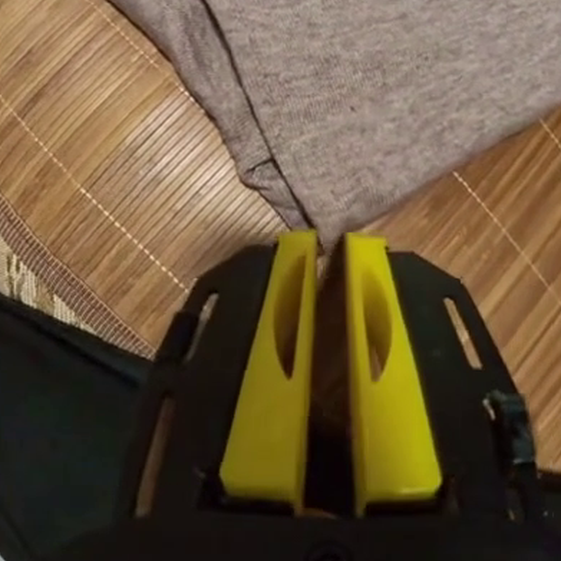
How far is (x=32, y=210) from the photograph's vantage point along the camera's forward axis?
0.219 m

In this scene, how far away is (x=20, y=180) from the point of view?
0.216 meters

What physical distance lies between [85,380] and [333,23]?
0.250 m

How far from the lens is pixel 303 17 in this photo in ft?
0.649

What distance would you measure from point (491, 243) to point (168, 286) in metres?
0.205

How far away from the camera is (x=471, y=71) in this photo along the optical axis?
0.681 ft

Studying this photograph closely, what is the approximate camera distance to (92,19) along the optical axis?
0.206m

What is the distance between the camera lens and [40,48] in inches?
8.12

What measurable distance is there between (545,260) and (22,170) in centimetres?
35.1

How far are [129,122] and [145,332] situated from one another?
0.122 meters

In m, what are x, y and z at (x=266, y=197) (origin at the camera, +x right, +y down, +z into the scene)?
(-0.009, -0.046, 0.224)

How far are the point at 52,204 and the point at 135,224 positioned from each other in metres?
0.054

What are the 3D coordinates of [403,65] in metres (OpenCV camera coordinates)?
(0.069, -0.124, 0.206)

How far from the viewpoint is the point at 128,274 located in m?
0.229

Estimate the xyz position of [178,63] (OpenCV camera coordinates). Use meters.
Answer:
(-0.060, -0.119, 0.204)

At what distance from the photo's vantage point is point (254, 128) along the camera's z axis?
210mm

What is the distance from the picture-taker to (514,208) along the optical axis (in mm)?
240

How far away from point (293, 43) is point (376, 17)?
54 millimetres
